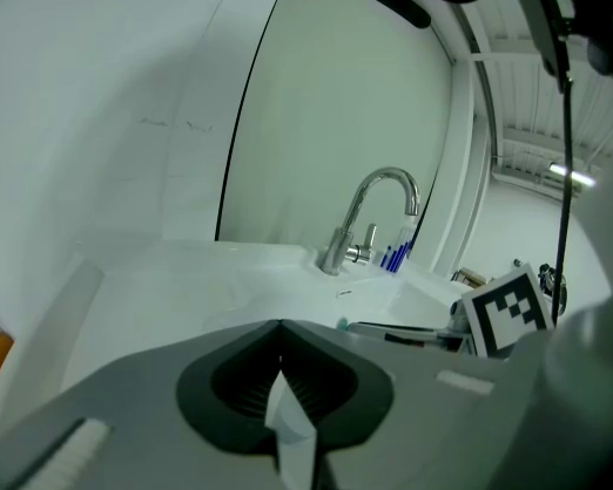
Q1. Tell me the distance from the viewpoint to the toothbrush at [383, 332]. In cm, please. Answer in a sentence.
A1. The camera sees the toothbrush at [383, 332] at a depth of 16.2 cm.

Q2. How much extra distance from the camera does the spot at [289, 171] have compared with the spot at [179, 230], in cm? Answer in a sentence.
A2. The additional distance from the camera to the spot at [289, 171], beyond the spot at [179, 230], is 25.5 cm.

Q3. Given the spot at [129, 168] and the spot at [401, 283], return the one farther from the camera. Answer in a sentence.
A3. Of the pair the spot at [129, 168] and the spot at [401, 283], the one farther out is the spot at [401, 283].

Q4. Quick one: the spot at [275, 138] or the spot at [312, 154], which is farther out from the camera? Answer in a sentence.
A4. Out of the spot at [312, 154] and the spot at [275, 138], the one further from the camera is the spot at [312, 154].

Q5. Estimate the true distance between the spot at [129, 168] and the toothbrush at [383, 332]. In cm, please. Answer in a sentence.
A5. The distance of the spot at [129, 168] from the toothbrush at [383, 332] is about 40.3 cm.

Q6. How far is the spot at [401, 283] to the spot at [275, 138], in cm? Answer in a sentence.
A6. The direct distance between the spot at [401, 283] and the spot at [275, 138] works out to 60.1 cm.

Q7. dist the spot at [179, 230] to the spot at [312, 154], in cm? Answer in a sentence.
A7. The direct distance between the spot at [179, 230] and the spot at [312, 154] works out to 46.4 cm.

